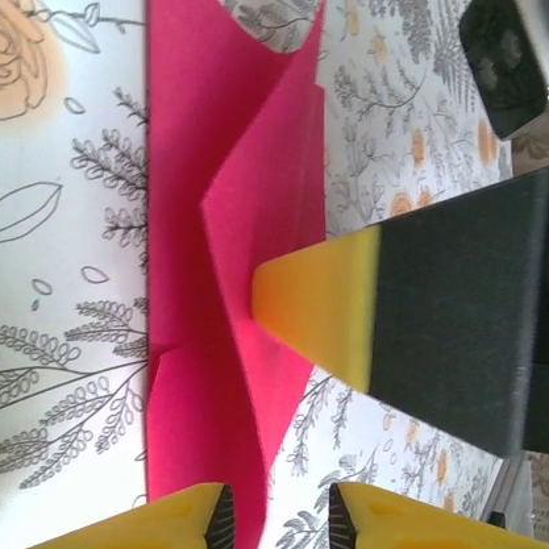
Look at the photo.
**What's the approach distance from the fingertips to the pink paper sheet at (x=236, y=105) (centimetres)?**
9.6cm

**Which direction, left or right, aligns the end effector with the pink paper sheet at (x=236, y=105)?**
left

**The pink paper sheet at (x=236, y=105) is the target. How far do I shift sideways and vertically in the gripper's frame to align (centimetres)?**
1.3cm left and 6.2cm up

